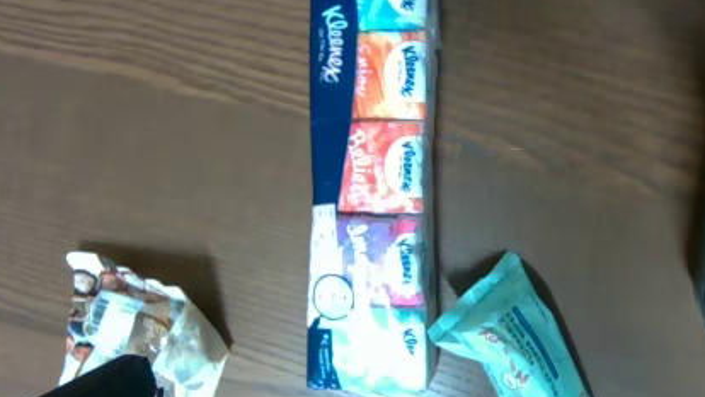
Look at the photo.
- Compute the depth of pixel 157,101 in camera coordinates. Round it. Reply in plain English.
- The z-distance from the camera to pixel 157,101 is 42 cm.
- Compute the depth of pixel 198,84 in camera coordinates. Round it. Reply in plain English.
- The z-distance from the camera to pixel 198,84 is 41 cm.
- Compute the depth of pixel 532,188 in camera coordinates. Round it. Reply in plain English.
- The z-distance from the camera to pixel 532,188 is 37 cm.
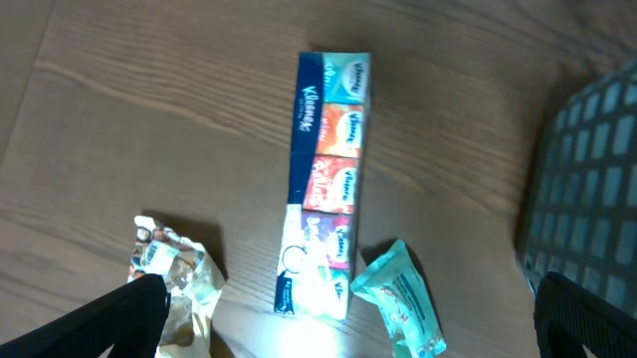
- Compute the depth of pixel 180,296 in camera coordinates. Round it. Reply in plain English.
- The z-distance from the camera to pixel 180,296 is 35 cm.
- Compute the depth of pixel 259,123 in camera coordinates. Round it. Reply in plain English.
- The z-distance from the camera to pixel 259,123 is 39 cm.
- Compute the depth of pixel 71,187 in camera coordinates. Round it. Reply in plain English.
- The z-distance from the camera to pixel 71,187 is 40 cm.
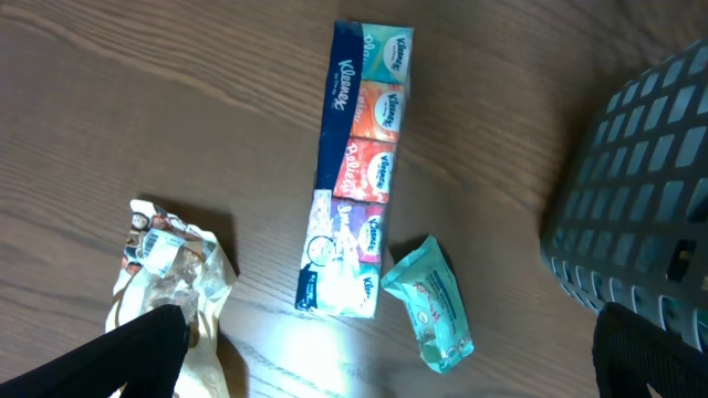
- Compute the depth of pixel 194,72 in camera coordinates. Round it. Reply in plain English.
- The z-distance from the camera to pixel 194,72 is 38 cm.
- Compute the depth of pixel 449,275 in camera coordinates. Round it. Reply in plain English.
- The z-distance from the camera to pixel 449,275 is 36 cm.
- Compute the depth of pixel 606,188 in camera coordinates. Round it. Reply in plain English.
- The z-distance from the camera to pixel 606,188 is 29 cm.
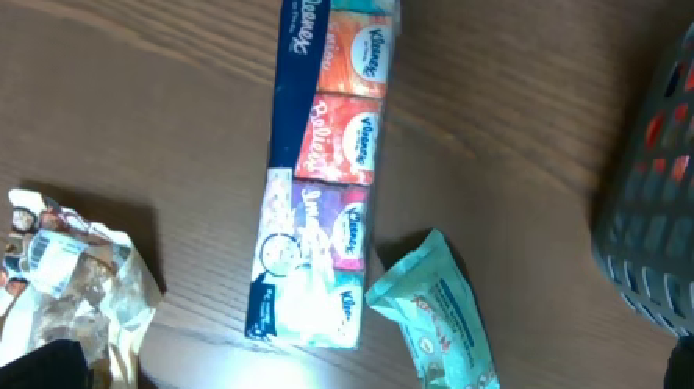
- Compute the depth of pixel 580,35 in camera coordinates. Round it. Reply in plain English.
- The z-distance from the camera to pixel 580,35 is 39 cm.
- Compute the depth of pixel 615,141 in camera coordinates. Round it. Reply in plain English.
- The z-distance from the camera to pixel 615,141 is 39 cm.
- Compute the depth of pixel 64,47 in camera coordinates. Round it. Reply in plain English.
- The z-distance from the camera to pixel 64,47 is 37 cm.
